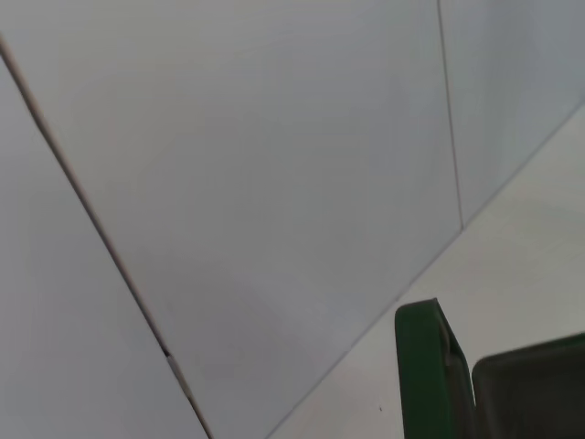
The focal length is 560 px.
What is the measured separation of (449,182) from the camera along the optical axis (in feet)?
2.09

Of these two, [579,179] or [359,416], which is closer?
[359,416]

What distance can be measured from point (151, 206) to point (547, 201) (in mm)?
523

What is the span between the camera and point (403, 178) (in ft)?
1.87

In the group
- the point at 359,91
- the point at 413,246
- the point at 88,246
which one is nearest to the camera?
the point at 88,246

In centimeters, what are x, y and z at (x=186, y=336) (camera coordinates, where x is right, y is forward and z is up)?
(-7.5, 41.5, -8.5)

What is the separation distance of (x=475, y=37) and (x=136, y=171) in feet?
1.38

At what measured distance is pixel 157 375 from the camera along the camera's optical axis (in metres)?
0.41

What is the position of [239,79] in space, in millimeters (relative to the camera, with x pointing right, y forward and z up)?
(-33, 391, 100)

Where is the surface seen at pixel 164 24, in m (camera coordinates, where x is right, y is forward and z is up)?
(-0.074, 0.343, 0.121)

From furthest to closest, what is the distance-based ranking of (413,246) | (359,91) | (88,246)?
(413,246)
(359,91)
(88,246)

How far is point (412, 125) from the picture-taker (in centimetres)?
55.8

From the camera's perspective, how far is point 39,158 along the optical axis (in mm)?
311

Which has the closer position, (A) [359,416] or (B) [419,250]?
(A) [359,416]

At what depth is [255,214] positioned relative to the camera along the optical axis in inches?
17.10

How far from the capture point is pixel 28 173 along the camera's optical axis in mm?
308

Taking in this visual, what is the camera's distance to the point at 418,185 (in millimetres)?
592

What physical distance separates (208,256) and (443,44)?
0.33 meters

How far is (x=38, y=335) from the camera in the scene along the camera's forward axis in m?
0.34

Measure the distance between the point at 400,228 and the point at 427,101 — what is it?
0.436ft

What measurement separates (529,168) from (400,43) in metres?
0.35

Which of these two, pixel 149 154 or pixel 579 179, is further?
pixel 579 179
